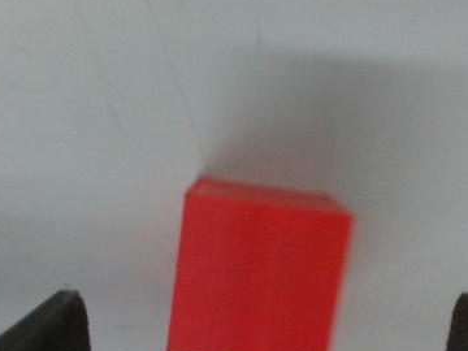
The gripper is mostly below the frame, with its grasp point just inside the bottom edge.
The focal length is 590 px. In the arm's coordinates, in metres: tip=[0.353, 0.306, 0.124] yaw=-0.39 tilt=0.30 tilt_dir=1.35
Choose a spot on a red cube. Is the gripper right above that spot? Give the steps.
Red cube: at (263, 251)
Going straight down, the gripper lands at: (265, 281)
Offset right in the image ≈ 0.000 m
Offset up in the image ≈ 0.009 m
Image right, in the arm's axes = (cos(yaw), sin(yaw)) = (cos(-0.39), sin(-0.39)) = (0.925, -0.380)
Image up, in the arm's axes = (-sin(yaw), cos(yaw)) = (0.380, 0.925)
Move = offset right × image right + offset up × image up = 0.000 × (0.925, -0.380) + 0.009 × (0.380, 0.925) = (0.003, 0.008) m
Goal = tip + move = (0.353, 0.306) + (0.003, 0.008) = (0.356, 0.314) m
Length of the move = √(0.003² + 0.008²) = 0.009 m
Lined up (within 0.02 m)? 0.009 < 0.02, so yes
